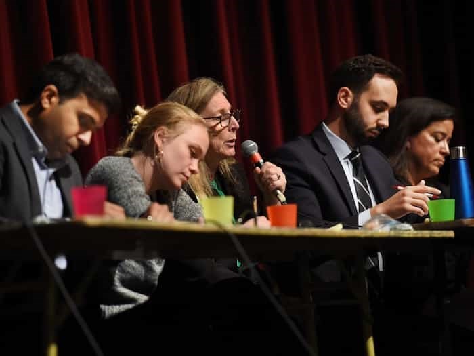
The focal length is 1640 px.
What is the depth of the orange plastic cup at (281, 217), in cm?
431.2
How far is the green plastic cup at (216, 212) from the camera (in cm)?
403.5
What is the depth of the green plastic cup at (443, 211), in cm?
558.2
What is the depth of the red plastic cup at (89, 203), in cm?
336.5
